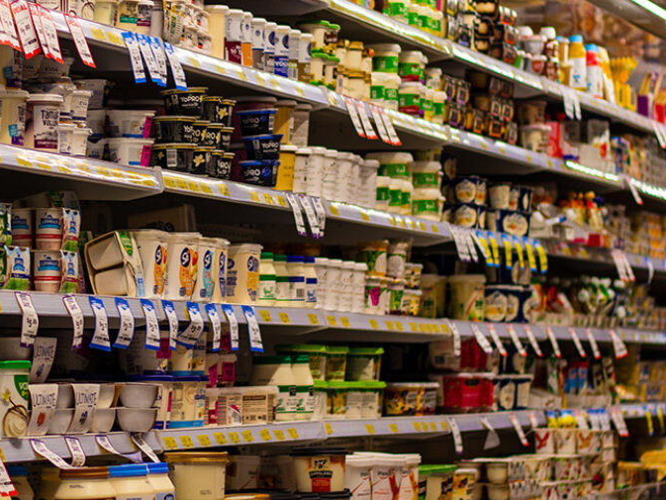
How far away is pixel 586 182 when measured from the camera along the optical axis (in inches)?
280

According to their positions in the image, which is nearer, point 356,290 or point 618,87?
point 356,290

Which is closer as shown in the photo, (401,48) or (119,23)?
(119,23)

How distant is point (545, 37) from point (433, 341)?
1525 mm

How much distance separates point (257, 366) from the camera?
4493 millimetres

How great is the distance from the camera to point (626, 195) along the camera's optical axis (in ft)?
25.9

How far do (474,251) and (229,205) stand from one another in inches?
51.8

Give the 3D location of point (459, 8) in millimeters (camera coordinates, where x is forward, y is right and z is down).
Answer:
(5706, 444, -853)

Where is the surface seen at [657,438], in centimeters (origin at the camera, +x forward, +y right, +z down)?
(786, 155, 90)

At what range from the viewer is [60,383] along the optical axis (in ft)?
11.6

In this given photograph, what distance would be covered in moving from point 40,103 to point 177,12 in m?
0.63

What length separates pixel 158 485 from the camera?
11.8 ft

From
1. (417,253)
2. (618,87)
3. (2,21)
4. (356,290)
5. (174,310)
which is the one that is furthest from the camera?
(618,87)

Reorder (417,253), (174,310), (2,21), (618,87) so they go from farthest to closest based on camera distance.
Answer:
(618,87) > (417,253) > (174,310) > (2,21)

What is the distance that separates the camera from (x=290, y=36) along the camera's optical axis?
180 inches

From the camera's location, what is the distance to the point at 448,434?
598 cm

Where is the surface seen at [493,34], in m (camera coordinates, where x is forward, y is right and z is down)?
(5.96, 0.59, -0.79)

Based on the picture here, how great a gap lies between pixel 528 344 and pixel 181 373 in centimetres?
281

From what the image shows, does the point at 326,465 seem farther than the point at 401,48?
No

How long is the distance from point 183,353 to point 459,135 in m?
1.95

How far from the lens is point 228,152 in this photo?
4235mm

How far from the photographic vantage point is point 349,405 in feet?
15.8

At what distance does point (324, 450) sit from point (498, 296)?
1488mm
